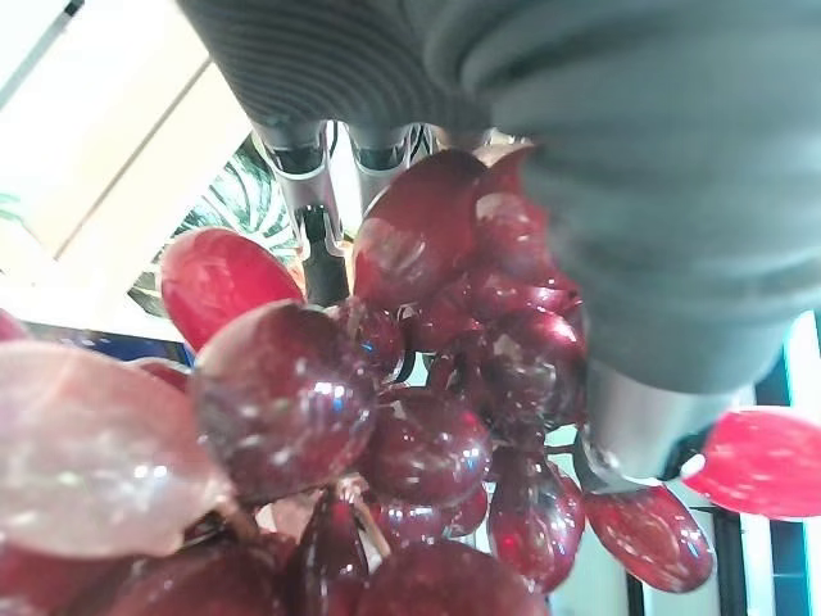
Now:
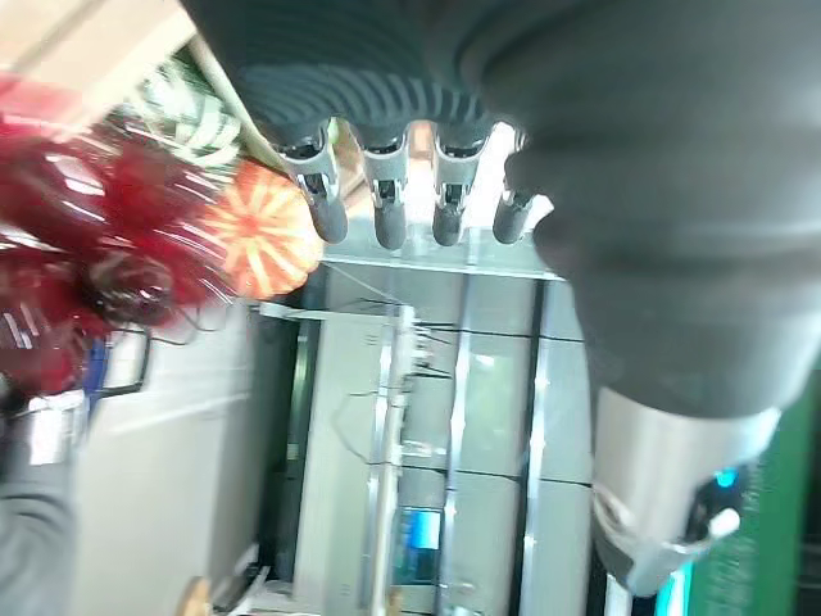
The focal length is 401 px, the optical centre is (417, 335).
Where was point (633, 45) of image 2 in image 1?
on the gripper
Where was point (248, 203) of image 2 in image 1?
hidden
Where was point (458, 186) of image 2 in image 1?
moved
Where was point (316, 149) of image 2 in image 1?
on the gripper
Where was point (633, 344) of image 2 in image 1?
on the gripper
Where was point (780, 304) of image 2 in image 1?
on the gripper
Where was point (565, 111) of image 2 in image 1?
on the gripper
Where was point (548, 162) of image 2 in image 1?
on the gripper
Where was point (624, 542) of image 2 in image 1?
on the gripper
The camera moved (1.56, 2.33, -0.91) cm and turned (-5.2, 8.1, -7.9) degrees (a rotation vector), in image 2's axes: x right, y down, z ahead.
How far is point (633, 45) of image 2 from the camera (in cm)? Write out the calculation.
Match in image 1: it moves with the camera, so can't triangulate
Depth by eye ≈ 3.8 cm
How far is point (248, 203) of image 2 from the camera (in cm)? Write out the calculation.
Match in image 1: hidden, so can't triangulate
Depth by eye ≈ 57.3 cm
